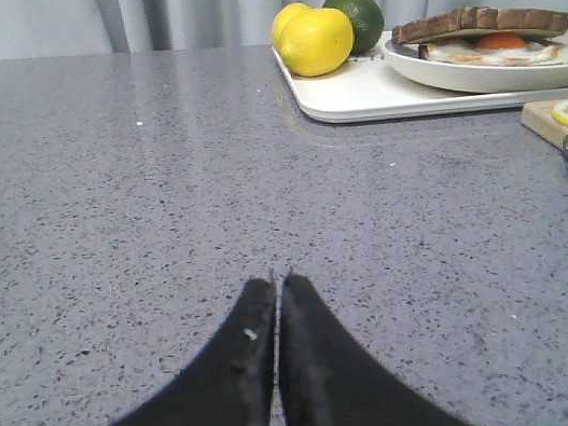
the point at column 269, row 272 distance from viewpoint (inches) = 9.8
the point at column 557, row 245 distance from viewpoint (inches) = 10.2
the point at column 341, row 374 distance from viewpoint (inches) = 3.0
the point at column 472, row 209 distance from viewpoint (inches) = 11.4
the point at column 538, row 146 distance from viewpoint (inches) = 14.4
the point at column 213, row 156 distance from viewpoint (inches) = 14.4
